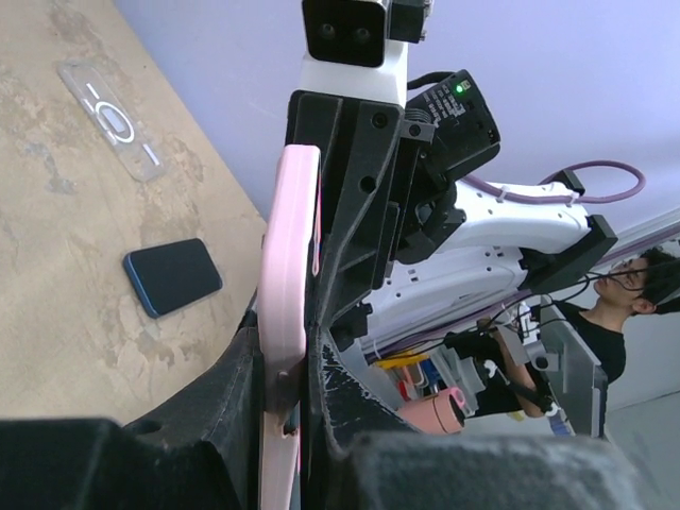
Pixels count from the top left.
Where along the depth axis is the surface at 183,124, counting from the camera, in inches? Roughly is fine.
Its depth is about 27 in.
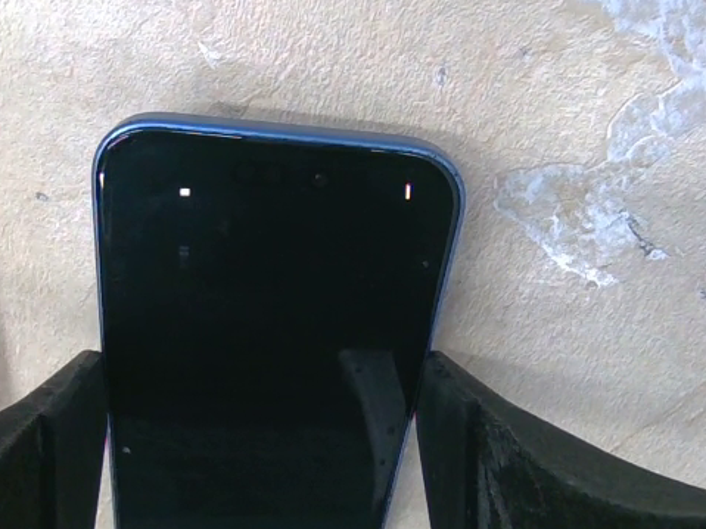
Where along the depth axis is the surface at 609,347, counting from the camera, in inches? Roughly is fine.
Its depth is about 6 in.
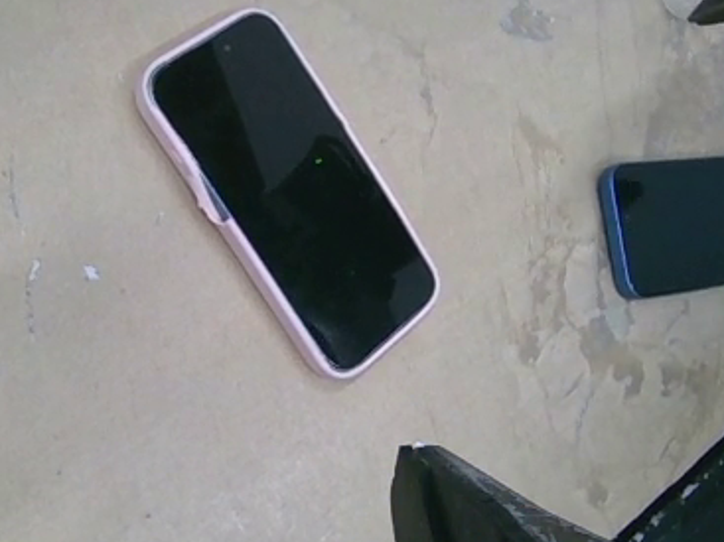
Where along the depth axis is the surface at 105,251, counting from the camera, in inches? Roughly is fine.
Its depth is about 12 in.
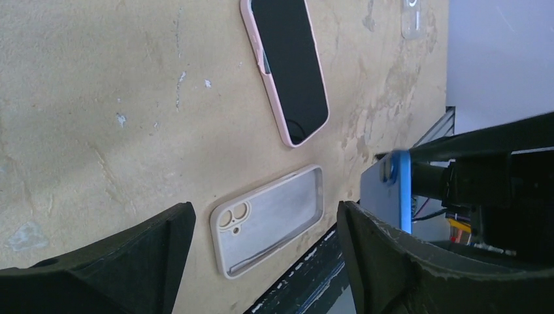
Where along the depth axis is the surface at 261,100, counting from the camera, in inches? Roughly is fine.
Its depth is about 11 in.
